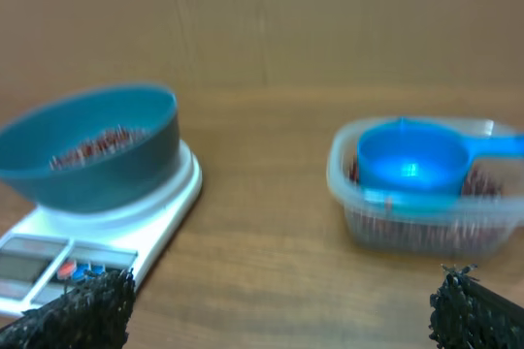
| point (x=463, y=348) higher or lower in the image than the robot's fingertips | lower |
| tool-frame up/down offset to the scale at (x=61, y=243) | 10.3 cm down |
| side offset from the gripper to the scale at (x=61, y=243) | 20.5 cm to the left |
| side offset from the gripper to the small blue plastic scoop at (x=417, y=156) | 11.7 cm to the right |
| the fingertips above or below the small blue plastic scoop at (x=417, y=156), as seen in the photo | below |
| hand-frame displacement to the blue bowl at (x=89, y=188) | 15.9 cm to the left, 4.3 cm down and 14.8 cm forward |
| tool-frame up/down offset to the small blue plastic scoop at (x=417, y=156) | 3.5 cm down |
